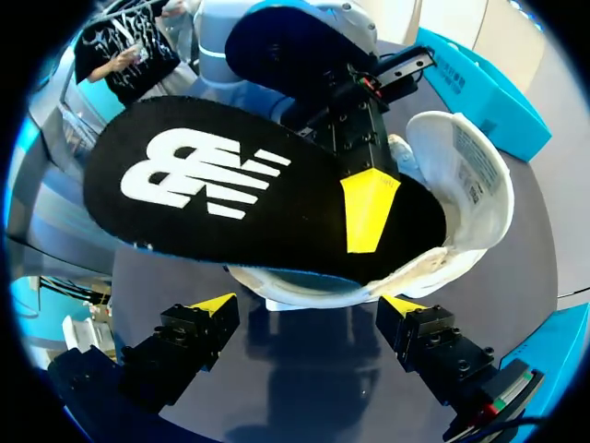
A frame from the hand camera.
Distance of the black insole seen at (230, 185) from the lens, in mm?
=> Depth: 57mm.
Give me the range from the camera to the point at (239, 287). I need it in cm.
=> Roughly 19.2cm from the viewpoint.
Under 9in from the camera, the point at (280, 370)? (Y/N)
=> Y
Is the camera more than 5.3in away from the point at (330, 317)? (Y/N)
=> Y
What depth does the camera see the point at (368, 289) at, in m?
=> Approximately 0.100m.
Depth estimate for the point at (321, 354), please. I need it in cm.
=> Approximately 16.6cm.
